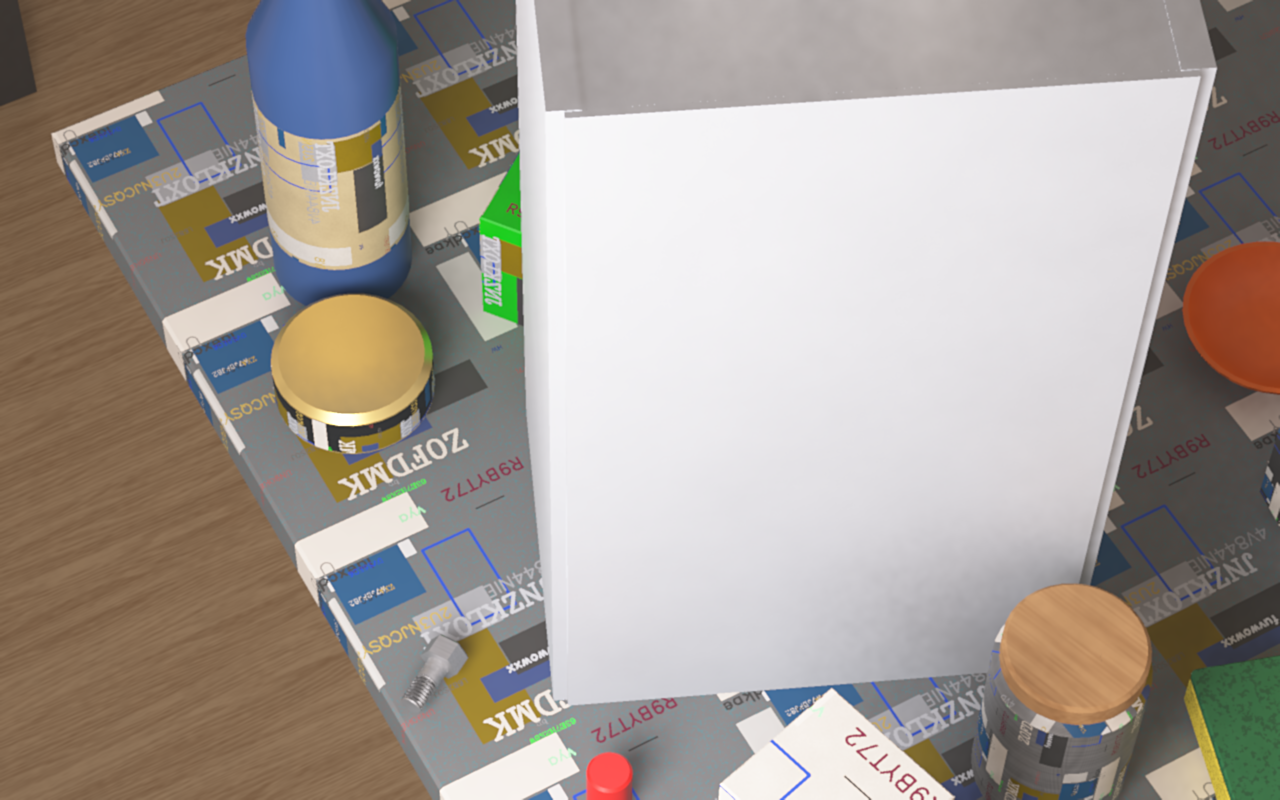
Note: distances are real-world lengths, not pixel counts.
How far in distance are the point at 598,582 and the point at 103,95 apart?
1399 mm

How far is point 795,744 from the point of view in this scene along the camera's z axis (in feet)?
4.663

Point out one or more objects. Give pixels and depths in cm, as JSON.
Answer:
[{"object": "cylinder", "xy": [609, 778], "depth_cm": 160.3}, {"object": "can", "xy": [353, 373], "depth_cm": 173.0}]

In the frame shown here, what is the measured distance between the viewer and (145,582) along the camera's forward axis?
257.0 cm

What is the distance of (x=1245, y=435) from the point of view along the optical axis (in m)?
1.759

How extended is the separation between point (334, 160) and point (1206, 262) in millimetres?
478

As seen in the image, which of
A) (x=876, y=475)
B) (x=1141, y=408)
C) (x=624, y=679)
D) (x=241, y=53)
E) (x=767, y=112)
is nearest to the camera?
(x=767, y=112)

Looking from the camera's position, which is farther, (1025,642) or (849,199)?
(1025,642)

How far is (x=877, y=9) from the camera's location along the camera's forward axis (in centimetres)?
131.1

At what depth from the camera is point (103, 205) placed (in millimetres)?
1834

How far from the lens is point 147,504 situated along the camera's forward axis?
2611 mm

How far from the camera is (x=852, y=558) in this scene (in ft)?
5.148

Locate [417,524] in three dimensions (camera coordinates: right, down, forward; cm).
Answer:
(-11.6, 6.5, 171.9)

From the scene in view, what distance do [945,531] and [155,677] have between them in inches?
43.48

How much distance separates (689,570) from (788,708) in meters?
0.133

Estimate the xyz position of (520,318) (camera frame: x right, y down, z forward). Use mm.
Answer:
(-65, -44, 1786)

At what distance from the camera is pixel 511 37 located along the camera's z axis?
1.907 metres

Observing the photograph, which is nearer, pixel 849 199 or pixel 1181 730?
pixel 849 199
